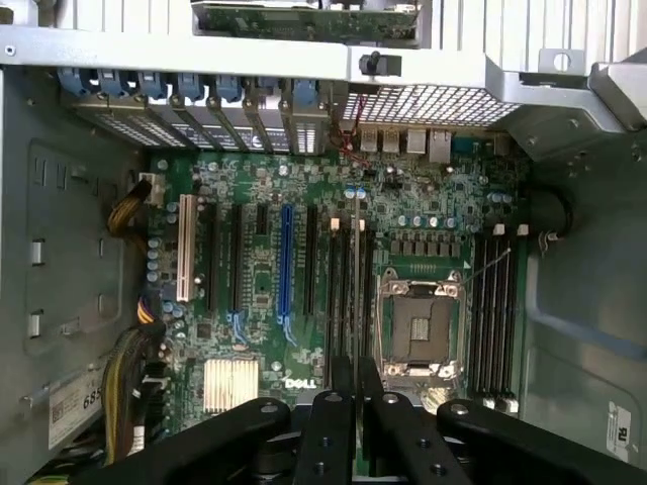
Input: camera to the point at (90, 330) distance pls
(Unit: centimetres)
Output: 26 centimetres
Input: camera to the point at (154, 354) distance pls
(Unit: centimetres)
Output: 32 centimetres
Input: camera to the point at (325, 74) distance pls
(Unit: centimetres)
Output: 18 centimetres
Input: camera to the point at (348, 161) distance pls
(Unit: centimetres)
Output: 33 centimetres
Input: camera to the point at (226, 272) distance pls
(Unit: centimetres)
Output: 33 centimetres
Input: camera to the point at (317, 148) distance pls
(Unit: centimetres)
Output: 30 centimetres
